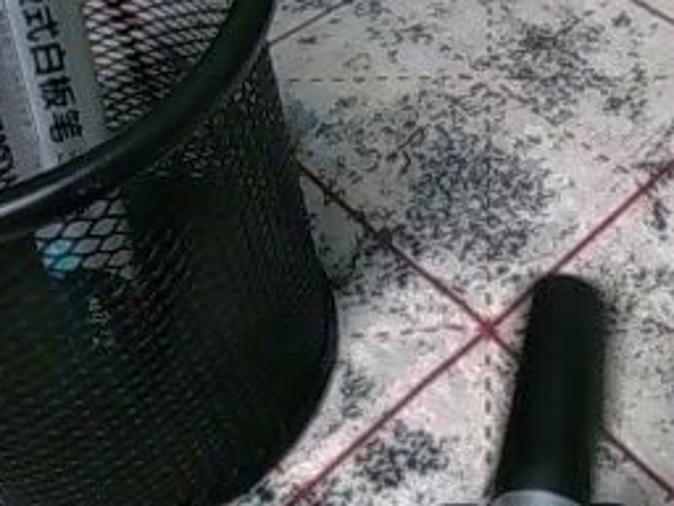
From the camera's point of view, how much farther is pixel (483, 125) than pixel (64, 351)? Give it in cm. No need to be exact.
10 cm
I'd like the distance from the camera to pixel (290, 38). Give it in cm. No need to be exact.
27 cm
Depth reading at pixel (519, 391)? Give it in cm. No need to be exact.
18 cm
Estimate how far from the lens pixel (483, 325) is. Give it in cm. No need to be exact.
21 cm
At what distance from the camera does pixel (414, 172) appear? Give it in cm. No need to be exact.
24 cm
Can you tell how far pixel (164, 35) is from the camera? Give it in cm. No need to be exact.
20 cm
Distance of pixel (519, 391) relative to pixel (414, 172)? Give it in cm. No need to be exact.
7 cm
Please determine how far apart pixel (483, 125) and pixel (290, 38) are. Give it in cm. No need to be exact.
6 cm
